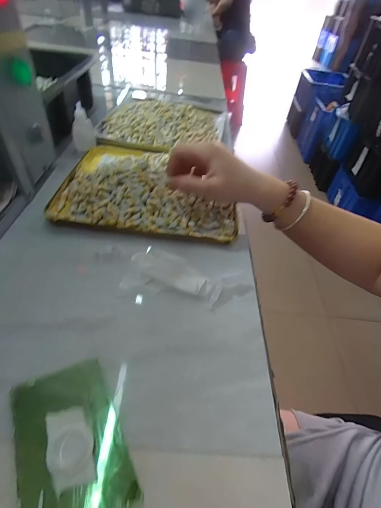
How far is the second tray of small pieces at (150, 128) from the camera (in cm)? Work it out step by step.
Opposite edges: (100, 121), (217, 137)
Actual size ≈ 24.7 cm
Size in pixels = √((217 - 100)² + (137 - 121)²) = 118 px
Focal length ≈ 270 px
Depth = focal length × actual size / size in pixels = 270 × 24.7 / 118 = 56.5 cm
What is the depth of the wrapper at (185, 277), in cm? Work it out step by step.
Opposite edges: (131, 261), (252, 289)
Actual size ≈ 13.4 cm
Size in pixels = √((252 - 131)² + (289 - 261)²) = 124 px
Depth = focal length × actual size / size in pixels = 270 × 13.4 / 124 = 29.2 cm
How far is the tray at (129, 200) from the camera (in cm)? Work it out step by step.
Opposite edges: (47, 203), (238, 228)
Actual size ≈ 28.6 cm
Size in pixels = √((238 - 47)² + (228 - 203)²) = 193 px
Depth = focal length × actual size / size in pixels = 270 × 28.6 / 193 = 40.0 cm
